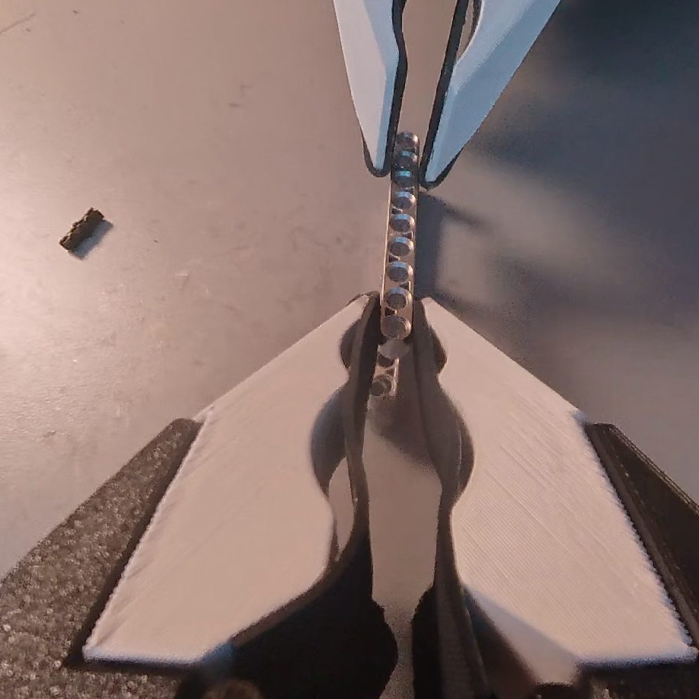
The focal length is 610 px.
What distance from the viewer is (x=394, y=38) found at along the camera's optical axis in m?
0.148

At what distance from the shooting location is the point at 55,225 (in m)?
0.213

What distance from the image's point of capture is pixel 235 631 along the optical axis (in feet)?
0.218

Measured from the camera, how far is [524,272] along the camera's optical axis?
187 millimetres

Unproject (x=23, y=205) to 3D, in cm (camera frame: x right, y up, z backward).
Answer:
(-10.7, 4.7, -21.9)

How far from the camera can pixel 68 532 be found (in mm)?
81

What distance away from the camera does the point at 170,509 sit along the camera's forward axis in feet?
0.271

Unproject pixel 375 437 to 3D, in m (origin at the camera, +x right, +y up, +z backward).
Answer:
(0.008, -0.025, -0.168)

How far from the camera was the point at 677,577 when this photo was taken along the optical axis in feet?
0.224

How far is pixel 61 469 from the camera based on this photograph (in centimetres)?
17.4

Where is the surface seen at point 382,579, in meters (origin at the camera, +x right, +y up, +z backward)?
(0.009, -0.058, -0.151)

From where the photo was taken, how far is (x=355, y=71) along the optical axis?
0.157m
